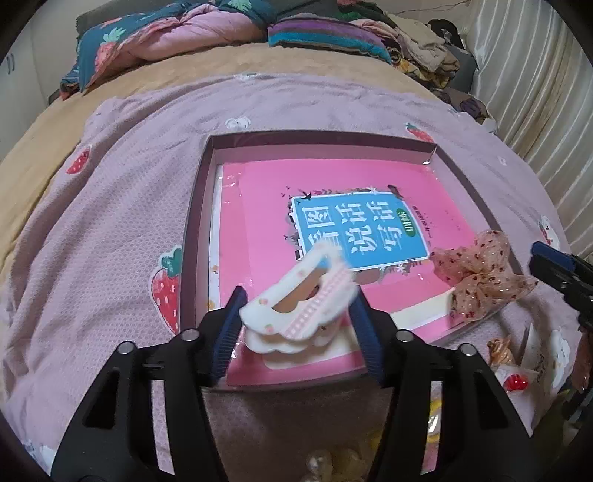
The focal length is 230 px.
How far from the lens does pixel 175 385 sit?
49 millimetres

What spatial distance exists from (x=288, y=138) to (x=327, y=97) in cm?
21.2

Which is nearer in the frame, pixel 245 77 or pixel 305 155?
pixel 305 155

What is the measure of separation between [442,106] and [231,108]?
600mm

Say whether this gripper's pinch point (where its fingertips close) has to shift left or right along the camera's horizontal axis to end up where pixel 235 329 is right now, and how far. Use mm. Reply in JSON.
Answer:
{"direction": "left", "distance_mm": 26}

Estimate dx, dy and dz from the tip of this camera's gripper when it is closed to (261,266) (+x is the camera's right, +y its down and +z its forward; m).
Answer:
(-0.027, -0.012, 0.043)

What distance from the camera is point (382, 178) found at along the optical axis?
0.825ft

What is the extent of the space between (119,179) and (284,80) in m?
0.370

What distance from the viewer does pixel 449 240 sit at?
0.207 metres

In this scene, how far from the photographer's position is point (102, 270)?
0.143 meters

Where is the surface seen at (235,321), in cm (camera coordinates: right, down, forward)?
(-2.7, 3.7, 9.3)

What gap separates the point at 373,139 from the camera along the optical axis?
0.252m

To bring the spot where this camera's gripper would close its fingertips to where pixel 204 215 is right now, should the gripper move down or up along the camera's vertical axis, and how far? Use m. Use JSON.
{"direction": "up", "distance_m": 0.053}

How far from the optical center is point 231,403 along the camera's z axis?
0.115 m

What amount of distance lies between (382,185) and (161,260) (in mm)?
237

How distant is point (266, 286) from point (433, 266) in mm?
154

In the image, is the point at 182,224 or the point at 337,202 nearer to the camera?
the point at 182,224

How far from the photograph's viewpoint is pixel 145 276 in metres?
0.150

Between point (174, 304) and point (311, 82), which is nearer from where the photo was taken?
point (174, 304)

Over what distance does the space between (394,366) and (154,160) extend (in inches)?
11.14

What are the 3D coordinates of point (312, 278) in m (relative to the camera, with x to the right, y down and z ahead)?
(0.009, 0.022, 0.116)

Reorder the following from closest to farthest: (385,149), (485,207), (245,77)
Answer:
(485,207) → (385,149) → (245,77)

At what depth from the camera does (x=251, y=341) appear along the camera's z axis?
10.3 cm

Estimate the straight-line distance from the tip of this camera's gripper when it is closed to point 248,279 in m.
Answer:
0.051

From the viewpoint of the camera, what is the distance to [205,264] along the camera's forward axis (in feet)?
0.540

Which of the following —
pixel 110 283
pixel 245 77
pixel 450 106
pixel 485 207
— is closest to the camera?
pixel 110 283

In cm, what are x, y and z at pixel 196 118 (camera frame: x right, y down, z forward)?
(-14.4, -17.0, 27.7)
